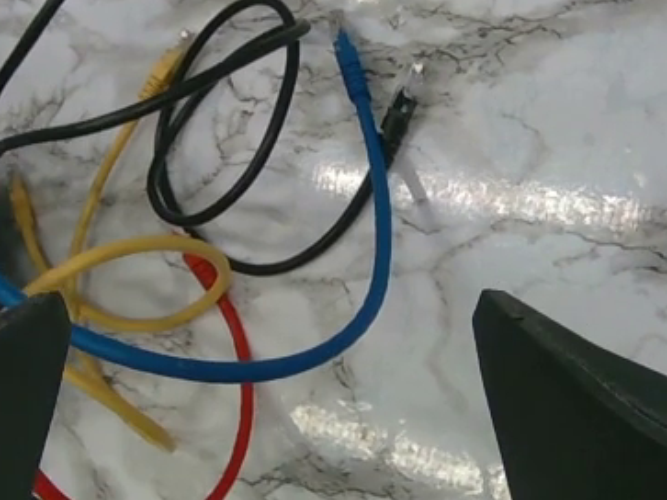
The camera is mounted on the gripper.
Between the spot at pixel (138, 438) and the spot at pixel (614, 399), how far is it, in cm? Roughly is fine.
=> Straight line: 31 centimetres.
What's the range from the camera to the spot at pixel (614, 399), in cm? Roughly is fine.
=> About 9 centimetres from the camera.
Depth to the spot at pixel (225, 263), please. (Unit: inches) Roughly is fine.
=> Its depth is about 13 inches.
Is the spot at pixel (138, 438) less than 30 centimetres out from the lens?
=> no
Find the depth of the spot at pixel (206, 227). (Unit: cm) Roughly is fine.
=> The camera is 35 centimetres from the spot at pixel (206, 227).
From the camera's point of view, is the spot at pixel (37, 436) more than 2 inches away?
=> yes
